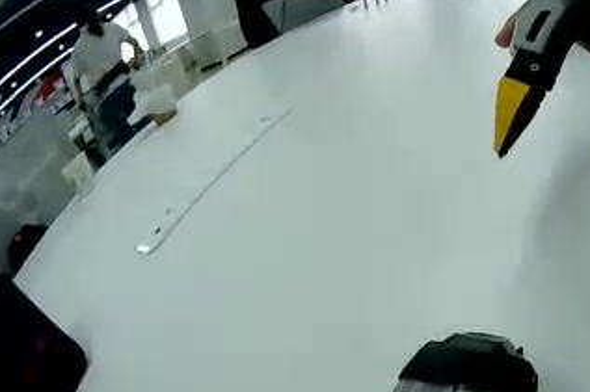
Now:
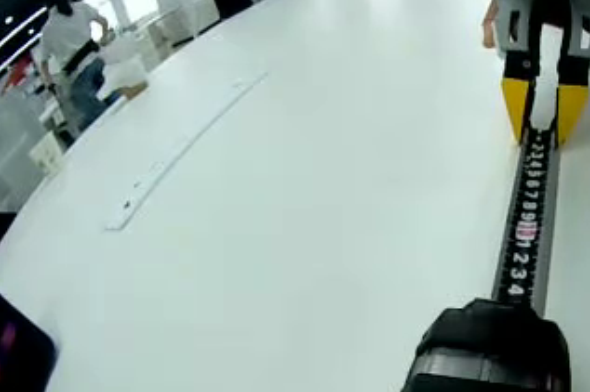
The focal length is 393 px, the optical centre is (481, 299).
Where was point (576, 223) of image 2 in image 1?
[575, 255]
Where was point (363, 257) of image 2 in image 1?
[377, 284]
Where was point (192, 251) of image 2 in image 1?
[221, 273]
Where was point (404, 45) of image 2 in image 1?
[424, 81]
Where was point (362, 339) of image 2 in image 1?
[371, 358]
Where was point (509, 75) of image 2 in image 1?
moved
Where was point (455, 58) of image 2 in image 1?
[471, 94]
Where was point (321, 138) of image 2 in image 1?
[342, 172]
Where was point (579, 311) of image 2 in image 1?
[573, 337]
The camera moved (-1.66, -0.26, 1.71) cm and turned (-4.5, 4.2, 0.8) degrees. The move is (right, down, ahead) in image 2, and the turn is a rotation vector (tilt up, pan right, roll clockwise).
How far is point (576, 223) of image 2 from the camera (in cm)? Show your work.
Match in image 1: (575, 255)
Lens distortion: small
Without the rotation = (575, 255) rotated by (4.5, -4.2, -0.8) degrees = (545, 223)
Shift in x = 545 - 576 = -31 px
Pixels from centre = 545 - 481 = 64 px
Depth = (focal length * move right - pixels from centre * move ahead) / shift = (393 * (-1.66) - 64 * 1.71) / (-31) = (-652.38 - 109.44) / (-31) = -761.82 / (-31) = 24.6 cm
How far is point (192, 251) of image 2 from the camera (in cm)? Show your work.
Match in image 1: (221, 273)
Lens distortion: too large to triangulate
Depth ≈ 24.2 cm
